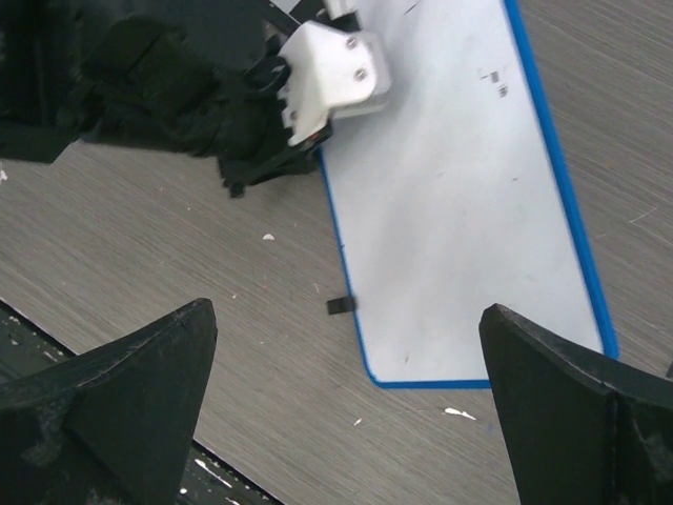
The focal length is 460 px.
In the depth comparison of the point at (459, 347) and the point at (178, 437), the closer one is the point at (178, 437).
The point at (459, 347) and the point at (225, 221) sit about 9.9 in from each other.
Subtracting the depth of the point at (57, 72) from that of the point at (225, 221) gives 8.6 in.
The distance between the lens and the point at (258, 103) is 11.6 in.
